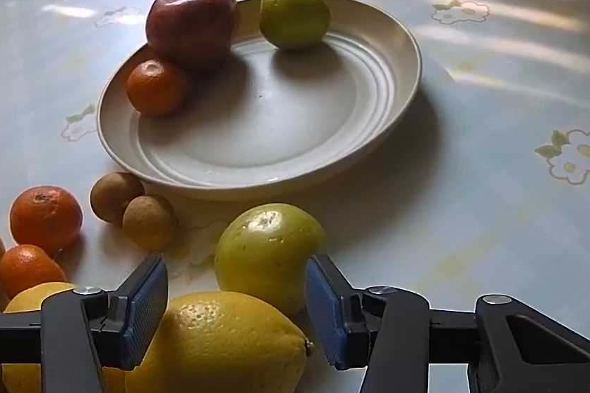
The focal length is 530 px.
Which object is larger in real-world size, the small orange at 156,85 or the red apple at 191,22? The red apple.
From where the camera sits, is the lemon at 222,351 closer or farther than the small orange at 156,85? Closer.
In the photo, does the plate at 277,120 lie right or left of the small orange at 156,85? Right.
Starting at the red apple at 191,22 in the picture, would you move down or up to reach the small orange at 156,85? Down.
